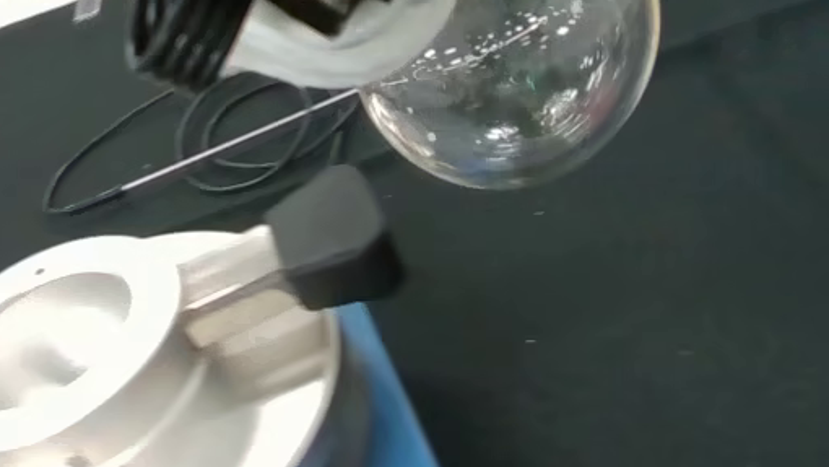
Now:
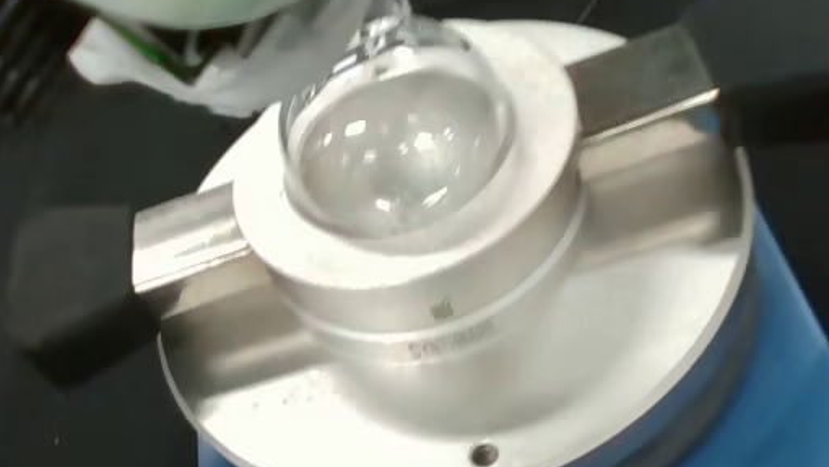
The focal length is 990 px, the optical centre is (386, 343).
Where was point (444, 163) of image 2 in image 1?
[83, 343]
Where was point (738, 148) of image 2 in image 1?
[325, 310]
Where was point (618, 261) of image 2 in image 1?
[237, 407]
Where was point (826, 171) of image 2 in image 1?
[489, 321]
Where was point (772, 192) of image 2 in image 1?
[449, 343]
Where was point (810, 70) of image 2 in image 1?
[344, 247]
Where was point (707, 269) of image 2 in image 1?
[301, 405]
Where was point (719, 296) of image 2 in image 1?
[307, 426]
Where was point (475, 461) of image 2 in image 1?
out of view
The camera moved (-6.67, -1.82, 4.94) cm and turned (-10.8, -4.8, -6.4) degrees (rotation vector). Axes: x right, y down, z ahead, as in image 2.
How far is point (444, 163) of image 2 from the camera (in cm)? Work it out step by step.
Same point in image 1: (83, 343)
Lens distortion: small
Corrected for the turn = (83, 343) rotated by (10.8, 4.8, 6.4) degrees = (179, 127)
Shift in x = 179 - 444 = -265 px
Pixels from centre = 179 - 386 = -207 px
Depth = (focal length * move right - pixels from centre * move ahead) / shift = (990 * (-6.67) - (-207) * 4.94) / (-265) = (-6603.3 - (-1022.58)) / (-265) = -5580.72 / (-265) = 21.1 cm
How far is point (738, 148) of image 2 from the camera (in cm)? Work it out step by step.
Same point in image 1: (325, 310)
Lens distortion: small
Corrected for the turn = (325, 310) rotated by (10.8, 4.8, 6.4) degrees = (422, 118)
Shift in x = 422 - 738 = -316 px
Pixels from centre = 422 - 386 = 36 px
Depth = (focal length * move right - pixels from centre * move ahead) / shift = (990 * (-6.67) - 36 * 4.94) / (-316) = (-6603.3 - 177.84) / (-316) = -6781.14 / (-316) = 21.5 cm
